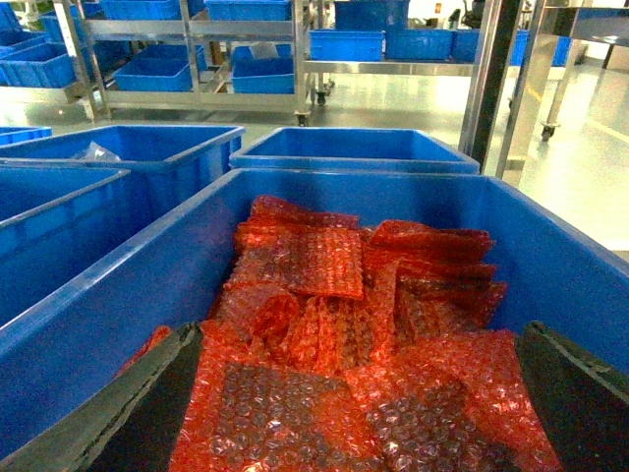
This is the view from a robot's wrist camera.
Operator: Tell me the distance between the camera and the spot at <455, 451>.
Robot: ~21.4 centimeters
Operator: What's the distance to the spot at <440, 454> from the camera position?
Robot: ~21.3 centimeters
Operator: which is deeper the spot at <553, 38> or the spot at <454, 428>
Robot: the spot at <553, 38>
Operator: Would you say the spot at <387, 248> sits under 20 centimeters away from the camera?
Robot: no
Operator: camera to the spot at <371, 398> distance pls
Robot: ~25.4 centimeters
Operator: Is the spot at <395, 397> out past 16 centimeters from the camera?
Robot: yes
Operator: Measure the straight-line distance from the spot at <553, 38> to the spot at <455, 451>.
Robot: ~74.5 centimeters
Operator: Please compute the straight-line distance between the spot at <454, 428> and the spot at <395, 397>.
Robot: ~3.9 centimeters
